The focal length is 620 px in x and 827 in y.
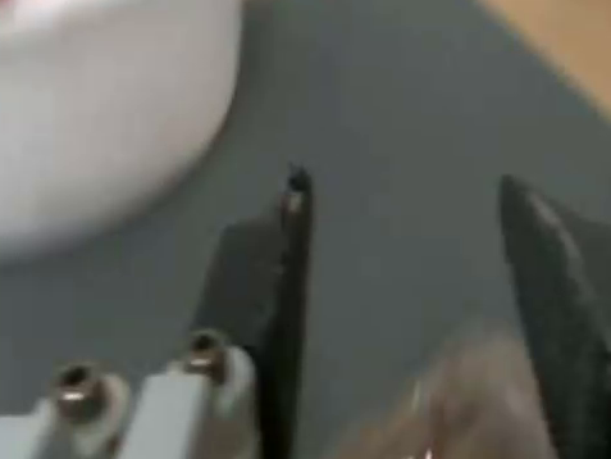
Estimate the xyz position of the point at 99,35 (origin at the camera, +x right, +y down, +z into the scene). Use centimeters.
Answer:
(-7.2, -5.1, 22.8)

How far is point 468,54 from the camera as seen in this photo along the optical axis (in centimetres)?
35.2

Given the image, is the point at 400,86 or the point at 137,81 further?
the point at 400,86

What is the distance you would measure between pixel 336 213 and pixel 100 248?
4.01 inches

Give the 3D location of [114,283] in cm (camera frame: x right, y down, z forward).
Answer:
(-7.7, 1.7, 26.6)

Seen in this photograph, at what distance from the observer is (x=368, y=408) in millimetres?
225

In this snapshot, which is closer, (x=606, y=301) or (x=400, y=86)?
(x=606, y=301)

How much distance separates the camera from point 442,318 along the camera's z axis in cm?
24.6

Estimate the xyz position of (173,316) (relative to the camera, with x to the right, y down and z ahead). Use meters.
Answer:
(-0.051, 0.025, 0.254)

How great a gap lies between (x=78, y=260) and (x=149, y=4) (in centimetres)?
9.0

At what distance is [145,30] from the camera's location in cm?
24.1

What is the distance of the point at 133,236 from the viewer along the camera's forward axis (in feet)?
0.921

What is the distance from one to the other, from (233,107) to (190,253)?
3.16 inches

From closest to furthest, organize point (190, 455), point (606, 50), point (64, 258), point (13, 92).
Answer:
point (190, 455)
point (13, 92)
point (64, 258)
point (606, 50)

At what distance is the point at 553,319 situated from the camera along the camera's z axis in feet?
0.337

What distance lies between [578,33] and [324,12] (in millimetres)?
153

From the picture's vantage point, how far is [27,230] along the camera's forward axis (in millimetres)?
267

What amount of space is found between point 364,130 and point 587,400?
0.769 feet

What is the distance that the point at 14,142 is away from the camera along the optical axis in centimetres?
23.5

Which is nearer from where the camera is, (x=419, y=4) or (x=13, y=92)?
(x=13, y=92)

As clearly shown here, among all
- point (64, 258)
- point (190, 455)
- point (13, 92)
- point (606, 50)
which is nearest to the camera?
point (190, 455)

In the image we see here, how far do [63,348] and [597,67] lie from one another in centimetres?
29.2

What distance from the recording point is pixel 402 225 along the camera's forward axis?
0.276m
